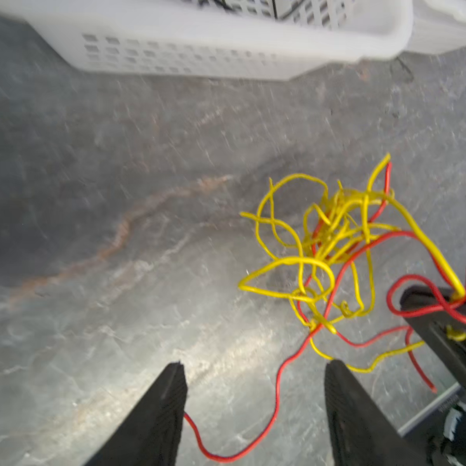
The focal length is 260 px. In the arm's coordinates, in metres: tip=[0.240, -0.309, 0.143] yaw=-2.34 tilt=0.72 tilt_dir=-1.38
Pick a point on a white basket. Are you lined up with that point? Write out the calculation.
White basket: pixel (444, 28)
Spot straight below the gripper: (175, 314)
Offset right in the picture ≈ 0.251 m
Offset up in the picture ≈ 0.265 m
Picture right, in the arm's axes = (cos(yaw), sin(yaw)) = (cos(-2.34), sin(-2.34)) = (-0.696, -0.718)
Picture up, in the arm's axes = (-sin(yaw), cos(yaw)) = (0.718, -0.696)
Move = offset right × picture right + offset up × picture up = 0.251 × (-0.696, -0.718) + 0.265 × (0.718, -0.696) = (0.016, -0.365) m
Target = tip + move = (0.240, -0.309) + (0.016, -0.365) = (0.256, -0.674) m
Length of the move = √(0.016² + (-0.365)²) = 0.365 m
Lined up (within 0.02 m)? 0.365 ≥ 0.02, so no
